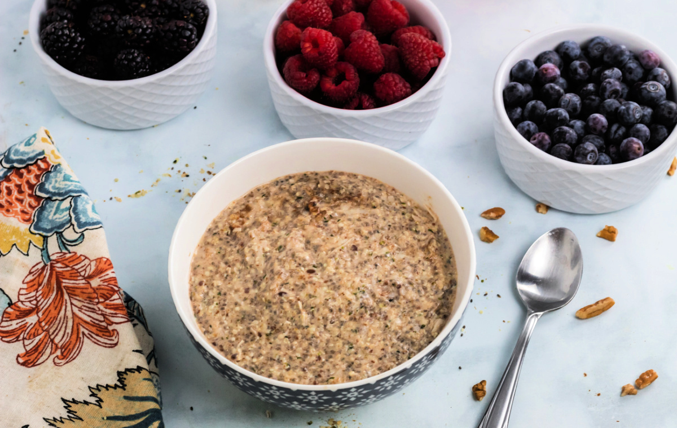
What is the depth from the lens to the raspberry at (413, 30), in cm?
78.0
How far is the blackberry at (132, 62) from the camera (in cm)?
77.1
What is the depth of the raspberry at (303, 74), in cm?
76.1
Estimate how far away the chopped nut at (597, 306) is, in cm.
74.7
